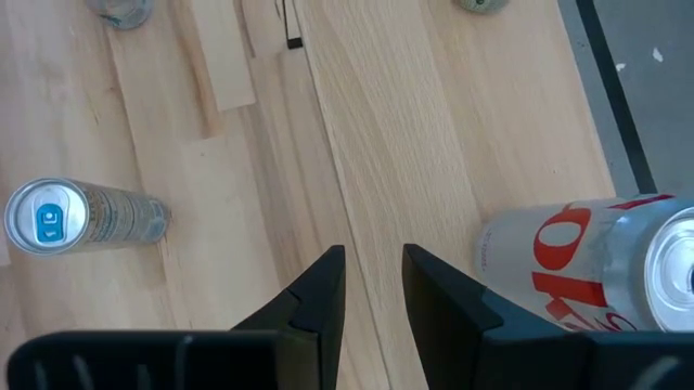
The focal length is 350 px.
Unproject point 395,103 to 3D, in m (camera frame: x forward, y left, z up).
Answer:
(0.248, -0.036, 0.066)

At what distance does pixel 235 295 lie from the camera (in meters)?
0.37

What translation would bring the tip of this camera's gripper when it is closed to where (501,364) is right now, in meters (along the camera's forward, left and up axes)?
(-0.057, -0.013, -0.006)

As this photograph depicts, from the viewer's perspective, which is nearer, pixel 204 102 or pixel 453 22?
pixel 453 22

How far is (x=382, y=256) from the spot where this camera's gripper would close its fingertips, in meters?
0.13

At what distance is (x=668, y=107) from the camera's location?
138.4cm

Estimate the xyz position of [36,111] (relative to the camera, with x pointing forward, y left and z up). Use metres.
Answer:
(0.364, 0.321, 0.090)

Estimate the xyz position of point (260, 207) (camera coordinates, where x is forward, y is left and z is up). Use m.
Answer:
(0.377, 0.089, -0.010)

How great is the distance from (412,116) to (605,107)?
59.05 inches

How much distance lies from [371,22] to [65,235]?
254 millimetres

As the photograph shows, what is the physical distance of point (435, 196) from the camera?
245 mm

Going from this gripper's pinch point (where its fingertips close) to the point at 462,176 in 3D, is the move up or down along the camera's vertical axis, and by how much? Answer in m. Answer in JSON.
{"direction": "up", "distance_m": 0.034}

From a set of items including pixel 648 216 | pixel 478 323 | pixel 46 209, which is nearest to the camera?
pixel 478 323

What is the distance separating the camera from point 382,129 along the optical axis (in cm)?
24.5

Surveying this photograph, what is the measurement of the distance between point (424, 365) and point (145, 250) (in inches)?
13.99

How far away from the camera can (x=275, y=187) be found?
1.248ft

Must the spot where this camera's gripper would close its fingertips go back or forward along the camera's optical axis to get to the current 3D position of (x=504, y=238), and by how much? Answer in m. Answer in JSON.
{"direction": "forward", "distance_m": 0.096}

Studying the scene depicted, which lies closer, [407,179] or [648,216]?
[648,216]

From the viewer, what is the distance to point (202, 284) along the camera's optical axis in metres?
0.36

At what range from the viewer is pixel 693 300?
124 millimetres

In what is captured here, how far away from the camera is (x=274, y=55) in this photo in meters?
0.39

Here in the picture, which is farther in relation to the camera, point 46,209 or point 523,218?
point 46,209

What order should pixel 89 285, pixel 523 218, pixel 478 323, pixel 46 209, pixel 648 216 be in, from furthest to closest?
pixel 89 285, pixel 46 209, pixel 523 218, pixel 648 216, pixel 478 323

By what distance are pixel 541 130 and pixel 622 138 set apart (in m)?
1.45

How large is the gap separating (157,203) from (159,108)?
0.342 feet

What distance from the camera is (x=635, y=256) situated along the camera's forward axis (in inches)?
4.94

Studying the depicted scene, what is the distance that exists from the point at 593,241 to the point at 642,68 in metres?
1.74
